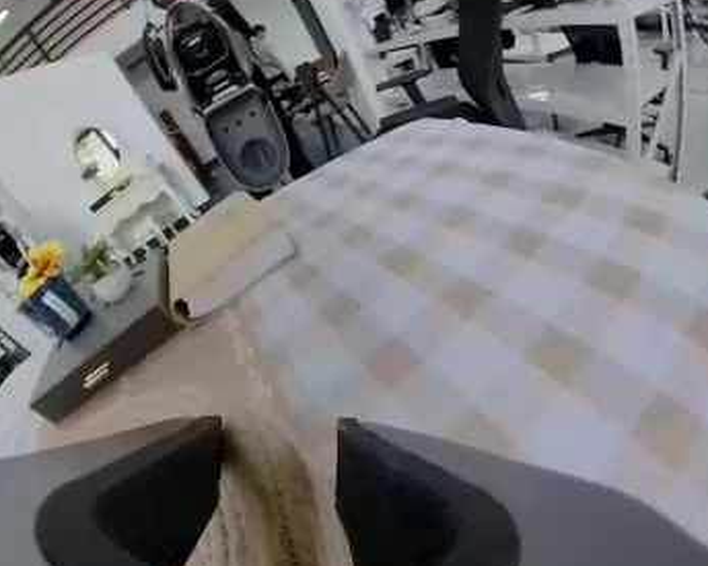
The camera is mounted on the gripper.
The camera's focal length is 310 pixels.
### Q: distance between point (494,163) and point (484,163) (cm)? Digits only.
1.1

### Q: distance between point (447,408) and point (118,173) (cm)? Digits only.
336.9

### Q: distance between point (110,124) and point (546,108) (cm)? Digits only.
331.5

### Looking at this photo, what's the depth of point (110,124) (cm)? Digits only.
214.4

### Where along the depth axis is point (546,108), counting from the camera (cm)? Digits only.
116.4

